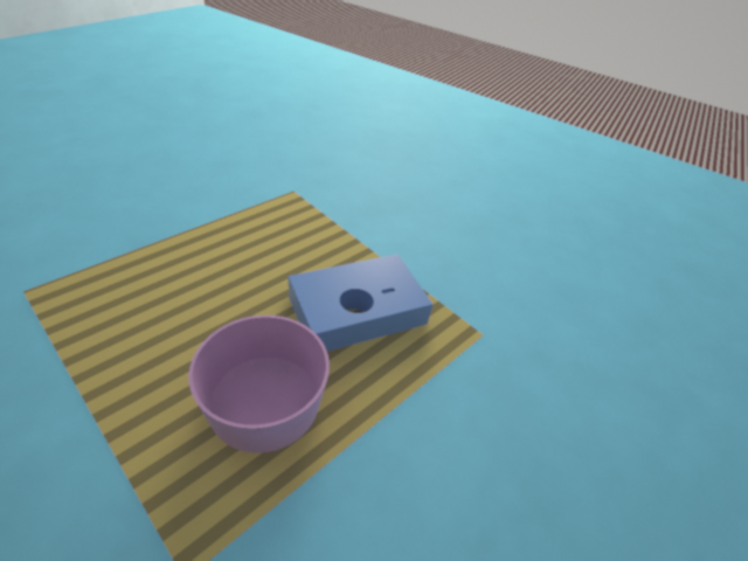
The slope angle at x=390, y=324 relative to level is 90 deg.
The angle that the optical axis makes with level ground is 43 deg.
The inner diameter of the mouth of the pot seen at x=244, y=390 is 0.098 m.
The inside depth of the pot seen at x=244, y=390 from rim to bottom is 0.046 m.
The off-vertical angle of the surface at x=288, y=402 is 90 deg.
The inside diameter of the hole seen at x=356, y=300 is 0.033 m.
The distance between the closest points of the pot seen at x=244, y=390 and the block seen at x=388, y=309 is 0.012 m.
